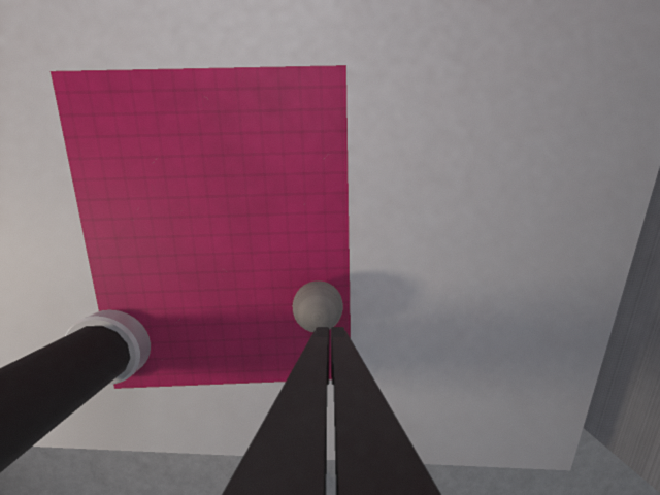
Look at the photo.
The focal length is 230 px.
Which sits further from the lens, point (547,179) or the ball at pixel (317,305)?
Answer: point (547,179)
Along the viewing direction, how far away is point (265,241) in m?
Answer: 0.281 metres
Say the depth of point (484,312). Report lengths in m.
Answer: 0.302 metres
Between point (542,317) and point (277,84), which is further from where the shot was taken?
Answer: point (542,317)
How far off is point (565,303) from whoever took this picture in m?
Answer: 0.302 metres
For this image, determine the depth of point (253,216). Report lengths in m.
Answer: 0.276 metres
